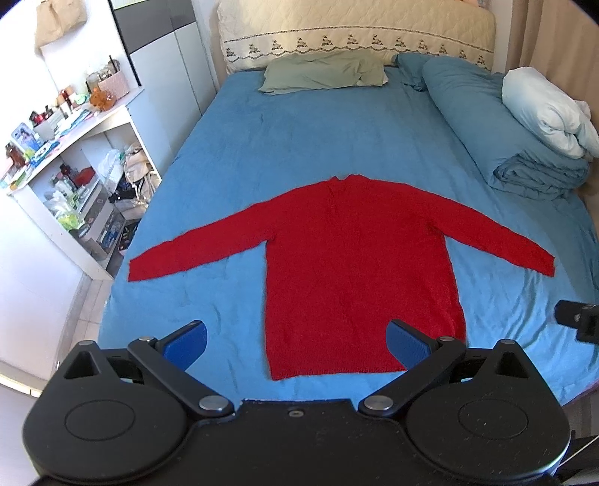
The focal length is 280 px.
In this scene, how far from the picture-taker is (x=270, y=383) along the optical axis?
508mm

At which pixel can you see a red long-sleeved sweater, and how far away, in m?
(359, 262), 0.629 m

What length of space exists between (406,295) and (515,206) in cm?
53.0

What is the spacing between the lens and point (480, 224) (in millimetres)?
642

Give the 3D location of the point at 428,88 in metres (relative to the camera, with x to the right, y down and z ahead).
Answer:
(0.652, -0.823, 1.038)

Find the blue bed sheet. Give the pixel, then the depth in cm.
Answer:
[262, 142], 96.3 cm

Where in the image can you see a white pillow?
(547, 108)

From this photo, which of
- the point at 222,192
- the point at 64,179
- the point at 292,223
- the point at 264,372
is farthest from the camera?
the point at 64,179

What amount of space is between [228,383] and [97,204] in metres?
1.100

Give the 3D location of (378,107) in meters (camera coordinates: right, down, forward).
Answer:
(0.372, -0.664, 1.046)

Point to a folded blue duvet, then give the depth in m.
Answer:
[498, 127], 0.658 m

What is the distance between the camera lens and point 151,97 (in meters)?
1.031

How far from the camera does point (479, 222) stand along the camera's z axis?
2.112 ft

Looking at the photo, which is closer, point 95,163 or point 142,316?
point 142,316

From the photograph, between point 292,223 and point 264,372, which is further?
point 292,223

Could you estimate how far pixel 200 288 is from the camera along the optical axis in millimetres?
642

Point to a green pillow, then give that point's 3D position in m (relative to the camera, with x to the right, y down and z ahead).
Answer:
[324,71], at (0.155, -0.951, 1.171)

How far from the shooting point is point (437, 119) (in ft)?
3.156

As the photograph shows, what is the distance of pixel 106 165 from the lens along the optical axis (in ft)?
3.530

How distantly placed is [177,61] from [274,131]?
0.887 m

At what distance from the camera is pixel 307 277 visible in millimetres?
626

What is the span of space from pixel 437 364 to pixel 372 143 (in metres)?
0.961
